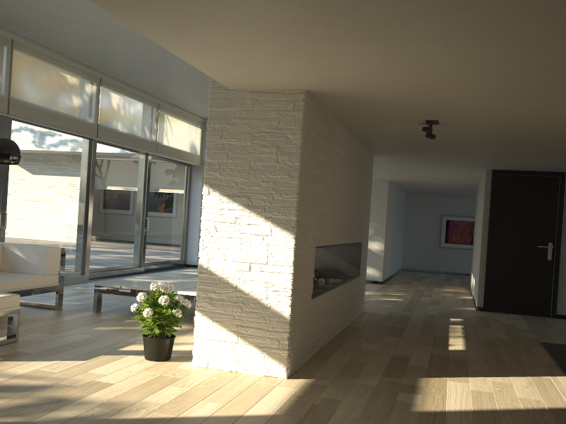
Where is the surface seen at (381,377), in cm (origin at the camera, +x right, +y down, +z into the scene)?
(70, 118, 441)

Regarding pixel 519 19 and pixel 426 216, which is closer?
pixel 519 19

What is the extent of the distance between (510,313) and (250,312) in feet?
18.0

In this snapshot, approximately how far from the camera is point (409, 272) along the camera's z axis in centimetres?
1523

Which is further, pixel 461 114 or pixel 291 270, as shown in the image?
pixel 461 114

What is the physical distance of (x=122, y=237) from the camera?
1013 centimetres

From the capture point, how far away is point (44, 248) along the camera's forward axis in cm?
612

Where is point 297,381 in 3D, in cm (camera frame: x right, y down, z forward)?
(9, 113, 413)

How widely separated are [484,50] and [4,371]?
3367 mm

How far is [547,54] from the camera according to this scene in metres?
3.07

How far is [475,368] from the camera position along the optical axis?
16.1ft

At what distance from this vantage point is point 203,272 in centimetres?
436

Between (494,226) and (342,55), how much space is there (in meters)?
6.02

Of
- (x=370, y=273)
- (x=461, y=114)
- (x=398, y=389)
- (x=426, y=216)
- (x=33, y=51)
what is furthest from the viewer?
(x=426, y=216)

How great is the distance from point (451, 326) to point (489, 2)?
519 cm

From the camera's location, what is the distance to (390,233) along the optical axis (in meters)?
12.6

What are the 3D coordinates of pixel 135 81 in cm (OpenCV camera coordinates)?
(-225, -199, 949)

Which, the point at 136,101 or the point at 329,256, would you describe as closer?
the point at 329,256

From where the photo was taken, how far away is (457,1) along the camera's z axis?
2435 millimetres

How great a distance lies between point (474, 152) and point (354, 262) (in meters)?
1.82

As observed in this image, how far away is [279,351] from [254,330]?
22 cm

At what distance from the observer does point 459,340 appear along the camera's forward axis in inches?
243

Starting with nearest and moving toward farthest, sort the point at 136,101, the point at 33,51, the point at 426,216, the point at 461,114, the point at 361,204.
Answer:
the point at 461,114
the point at 361,204
the point at 33,51
the point at 136,101
the point at 426,216
